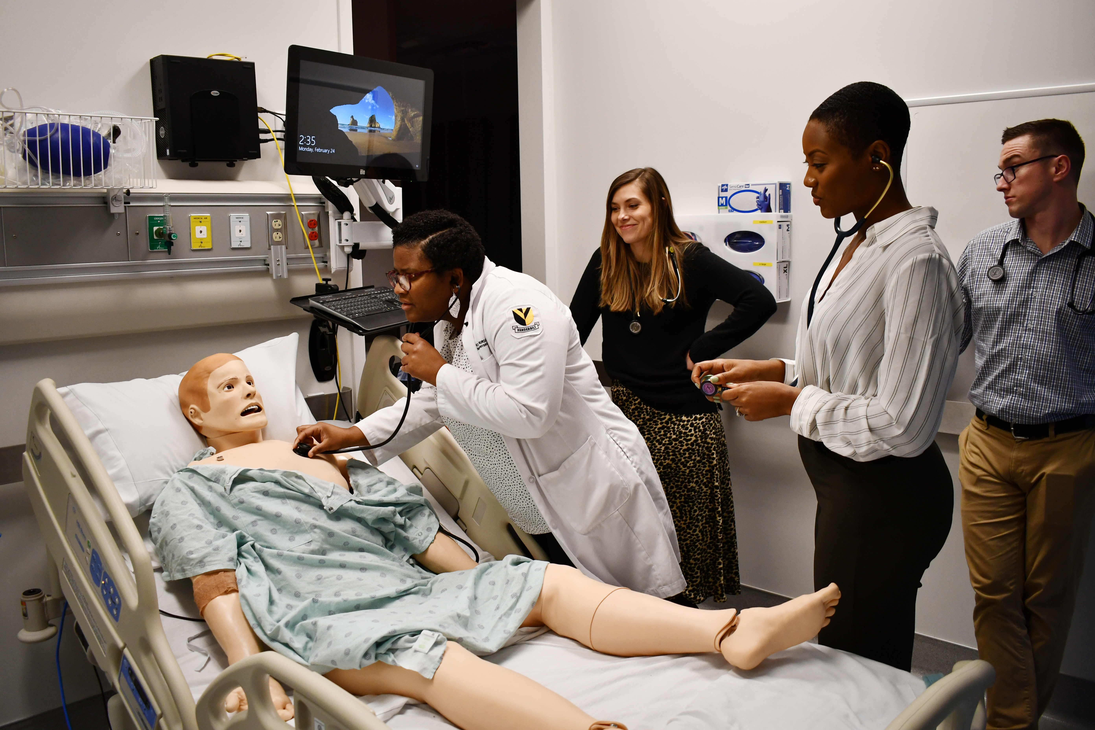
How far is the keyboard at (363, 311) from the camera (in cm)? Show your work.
Edges: (312, 306), (394, 294)
Real size ~ 24.6 cm
Size in the image = sqrt((394 - 312)**2 + (306 - 294)**2) = 83 px
Focal length ~ 790 px
Depth = focal length * real size / size in the image = 790 * 24.6 / 83 = 234.1 cm
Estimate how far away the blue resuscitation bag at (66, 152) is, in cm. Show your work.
Edges: (23, 143), (109, 155)
Real size ~ 22.8 cm
Size in the image = sqrt((109 - 23)**2 + (155 - 143)**2) = 87 px
Depth = focal length * real size / size in the image = 790 * 22.8 / 87 = 207.0 cm
